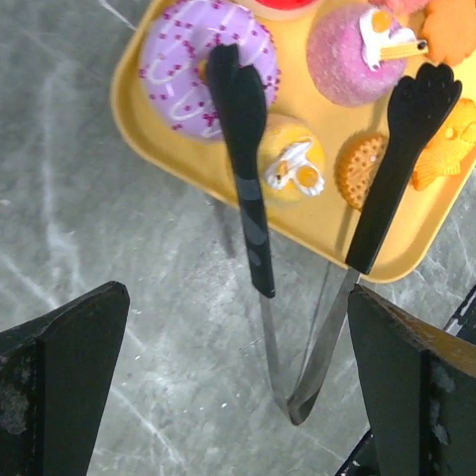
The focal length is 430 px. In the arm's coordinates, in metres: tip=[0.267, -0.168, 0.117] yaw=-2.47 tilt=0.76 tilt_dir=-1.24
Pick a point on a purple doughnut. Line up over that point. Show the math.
Purple doughnut: at (196, 25)
Spot straight below the gripper: (187, 238)
Error right in the image ≈ 0.001 m
Error up in the image ≈ 0.105 m
Image right, in the arm's axes = (cos(yaw), sin(yaw)) = (cos(-2.47), sin(-2.47)) = (-0.783, -0.622)
Image up, in the arm's axes = (-sin(yaw), cos(yaw)) = (0.622, -0.783)
Move = error right × image right + error up × image up = 0.001 × (-0.783, -0.622) + 0.105 × (0.622, -0.783) = (0.065, -0.083) m
Target = tip + move = (0.267, -0.168) + (0.065, -0.083) = (0.332, -0.251) m
Distance to move = √(0.065² + (-0.083)²) = 0.105 m
Lined up before moving (within 0.02 m)? 0.105 ≥ 0.02, so no
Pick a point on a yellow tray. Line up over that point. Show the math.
Yellow tray: at (316, 222)
Spot straight below the gripper: (187, 238)
Error right in the image ≈ 0.082 m
Error up in the image ≈ 0.007 m
Image right, in the arm's axes = (cos(yaw), sin(yaw)) = (cos(-2.47), sin(-2.47)) = (-0.783, -0.622)
Image up, in the arm's axes = (-sin(yaw), cos(yaw)) = (0.622, -0.783)
Move = error right × image right + error up × image up = 0.082 × (-0.783, -0.622) + 0.007 × (0.622, -0.783) = (-0.060, -0.056) m
Target = tip + move = (0.267, -0.168) + (-0.060, -0.056) = (0.207, -0.224) m
Distance to move = √((-0.060)² + (-0.056)²) = 0.082 m
Lined up before moving (within 0.02 m)? 0.082 ≥ 0.02, so no
